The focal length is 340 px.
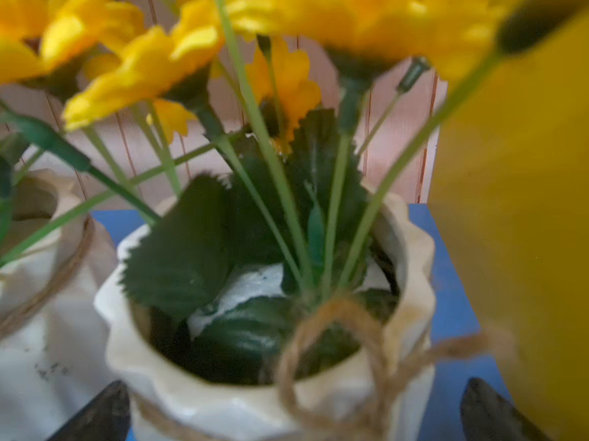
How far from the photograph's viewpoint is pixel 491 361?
5.98 inches

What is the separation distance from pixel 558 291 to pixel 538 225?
0.078ft

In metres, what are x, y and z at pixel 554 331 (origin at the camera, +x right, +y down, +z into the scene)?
(0.091, 0.036, 0.119)

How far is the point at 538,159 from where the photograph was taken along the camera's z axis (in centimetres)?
12.6

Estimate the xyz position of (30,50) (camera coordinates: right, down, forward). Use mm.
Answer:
(-57, -34, 72)

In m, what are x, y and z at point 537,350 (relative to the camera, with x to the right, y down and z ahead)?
(0.091, 0.045, 0.128)

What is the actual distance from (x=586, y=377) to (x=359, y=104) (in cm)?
10.5

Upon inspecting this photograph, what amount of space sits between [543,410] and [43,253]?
0.675 ft

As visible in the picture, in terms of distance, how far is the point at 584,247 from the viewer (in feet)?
0.338

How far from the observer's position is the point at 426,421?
13.5 centimetres

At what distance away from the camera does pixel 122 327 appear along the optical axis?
8.4 centimetres

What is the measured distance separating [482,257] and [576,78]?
0.087 m

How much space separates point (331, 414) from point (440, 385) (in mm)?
93

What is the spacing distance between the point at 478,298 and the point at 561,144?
83mm

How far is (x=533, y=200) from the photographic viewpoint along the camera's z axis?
0.130 metres

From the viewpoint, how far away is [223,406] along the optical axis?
0.234 ft

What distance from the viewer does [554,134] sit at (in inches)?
4.58

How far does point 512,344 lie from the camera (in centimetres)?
14.4
